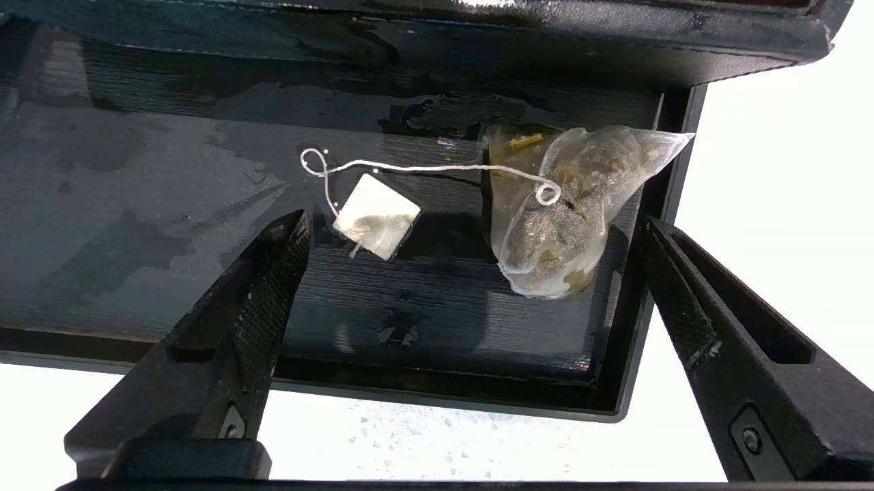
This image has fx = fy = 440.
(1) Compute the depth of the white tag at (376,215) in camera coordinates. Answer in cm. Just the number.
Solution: 14.4
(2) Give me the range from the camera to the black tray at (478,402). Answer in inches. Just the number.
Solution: 6.0
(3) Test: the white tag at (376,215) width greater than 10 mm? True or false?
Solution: true
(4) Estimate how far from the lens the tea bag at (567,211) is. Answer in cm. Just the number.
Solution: 11.9
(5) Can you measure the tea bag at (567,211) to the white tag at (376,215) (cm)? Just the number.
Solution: 6.0
